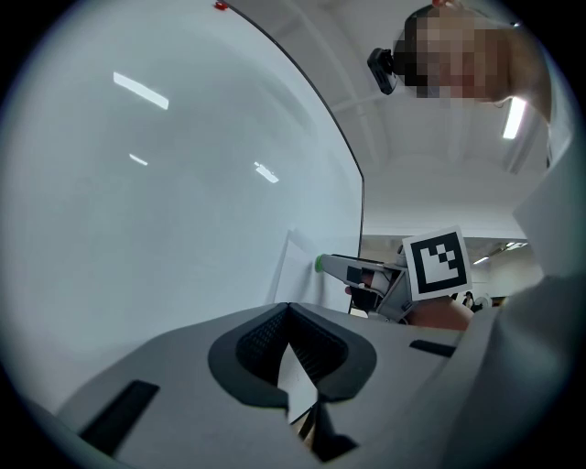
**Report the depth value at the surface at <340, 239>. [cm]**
32.2cm

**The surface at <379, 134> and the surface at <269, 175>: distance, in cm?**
297.9cm

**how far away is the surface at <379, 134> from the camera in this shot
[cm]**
195.4cm

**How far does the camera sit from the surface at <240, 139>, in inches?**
5.0in

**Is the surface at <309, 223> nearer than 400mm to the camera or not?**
Yes

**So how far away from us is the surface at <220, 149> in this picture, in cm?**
11.2cm

